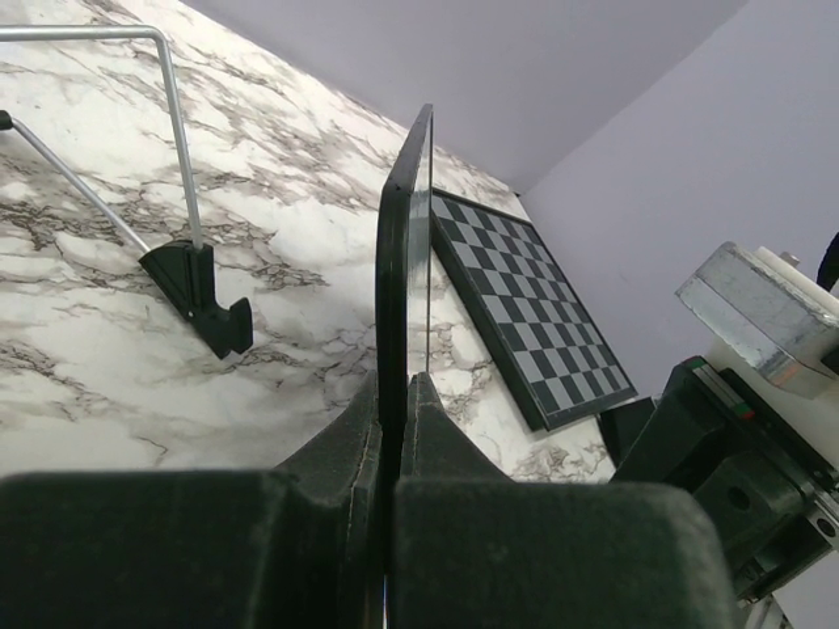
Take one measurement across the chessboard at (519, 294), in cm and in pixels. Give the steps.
True size ≈ 31.1 cm
Edge pixels: (469, 202), (585, 414)
Size in pixels = √((585 − 469)² + (414 − 202)²) = 242 px
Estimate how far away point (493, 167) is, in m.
0.90
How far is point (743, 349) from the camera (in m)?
0.14
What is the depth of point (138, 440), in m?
0.24
